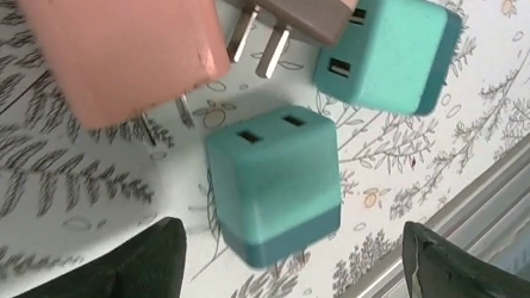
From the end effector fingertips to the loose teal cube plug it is 16 millimeters.
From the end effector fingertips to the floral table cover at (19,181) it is 80 millimeters.
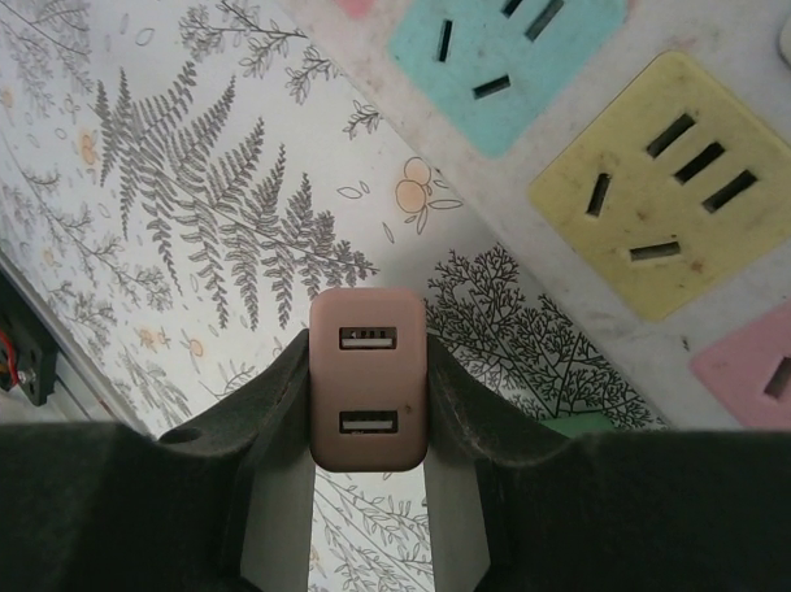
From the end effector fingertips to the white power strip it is 106 millimeters.
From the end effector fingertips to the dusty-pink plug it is 39 millimeters.
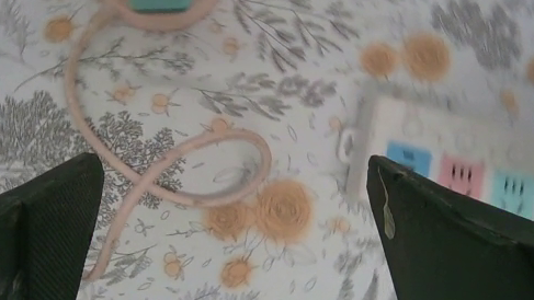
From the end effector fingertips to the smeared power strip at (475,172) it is 241 millimeters.
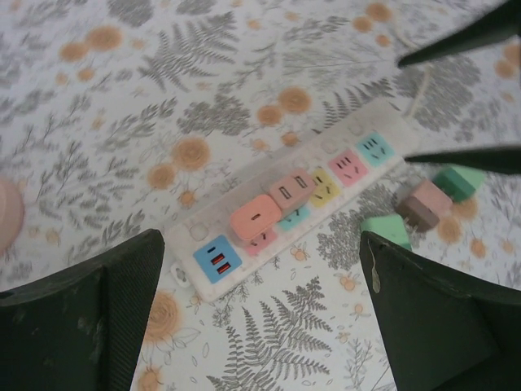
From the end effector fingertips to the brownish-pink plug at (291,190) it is 134 millimeters.
